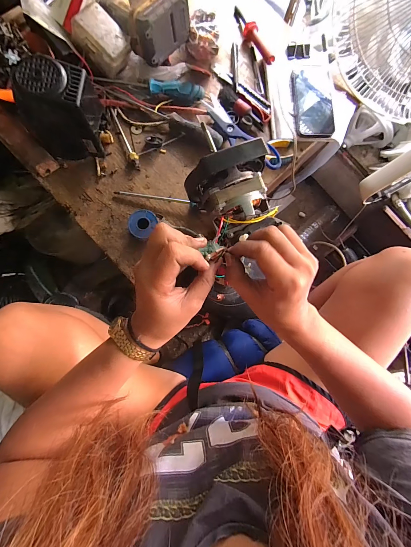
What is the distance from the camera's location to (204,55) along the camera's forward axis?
544 millimetres

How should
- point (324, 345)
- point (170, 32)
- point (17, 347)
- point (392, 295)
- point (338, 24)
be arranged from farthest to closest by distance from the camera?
point (338, 24)
point (170, 32)
point (392, 295)
point (17, 347)
point (324, 345)

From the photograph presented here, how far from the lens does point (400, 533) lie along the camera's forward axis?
0.178m

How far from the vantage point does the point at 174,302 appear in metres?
0.245

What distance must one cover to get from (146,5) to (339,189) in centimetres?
64.9

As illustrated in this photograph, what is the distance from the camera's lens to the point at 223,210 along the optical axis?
336 millimetres

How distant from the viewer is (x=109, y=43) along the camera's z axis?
476 mm

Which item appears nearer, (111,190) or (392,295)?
(392,295)

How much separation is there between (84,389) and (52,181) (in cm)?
40.9

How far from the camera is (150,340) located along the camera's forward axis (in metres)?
0.272

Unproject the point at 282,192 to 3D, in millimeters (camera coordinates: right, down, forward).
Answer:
(242, -255, 806)

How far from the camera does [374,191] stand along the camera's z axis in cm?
50.5

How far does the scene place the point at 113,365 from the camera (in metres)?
0.275

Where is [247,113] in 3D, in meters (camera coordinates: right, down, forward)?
(0.085, -0.329, 0.525)

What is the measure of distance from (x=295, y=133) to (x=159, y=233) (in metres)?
0.456

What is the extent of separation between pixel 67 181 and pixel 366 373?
0.582 meters

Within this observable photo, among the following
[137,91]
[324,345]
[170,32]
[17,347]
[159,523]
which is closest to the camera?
[159,523]

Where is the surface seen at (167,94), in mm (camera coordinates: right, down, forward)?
(-78, -367, 523)

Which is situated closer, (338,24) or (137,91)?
(137,91)

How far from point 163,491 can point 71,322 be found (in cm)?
26.9

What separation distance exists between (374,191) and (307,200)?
39.8cm

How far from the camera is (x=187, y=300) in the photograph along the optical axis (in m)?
0.252

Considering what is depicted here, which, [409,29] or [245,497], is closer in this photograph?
[245,497]
